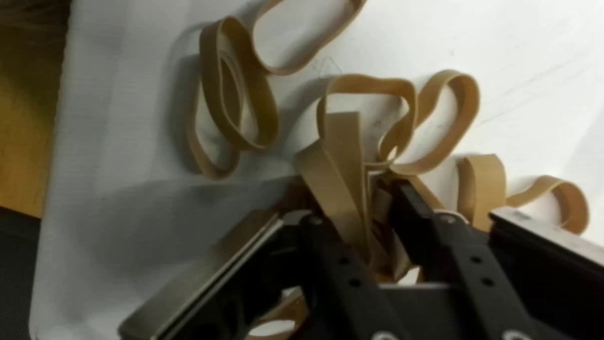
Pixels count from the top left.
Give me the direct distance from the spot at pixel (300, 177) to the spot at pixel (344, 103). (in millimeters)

40 mm.

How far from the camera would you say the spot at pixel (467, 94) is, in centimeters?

16.1 cm.

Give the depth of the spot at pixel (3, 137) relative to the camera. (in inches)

12.5 in.

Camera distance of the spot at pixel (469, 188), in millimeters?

168 mm.

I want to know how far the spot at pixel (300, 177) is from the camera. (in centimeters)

17.5 cm.

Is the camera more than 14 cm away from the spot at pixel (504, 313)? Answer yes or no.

No.

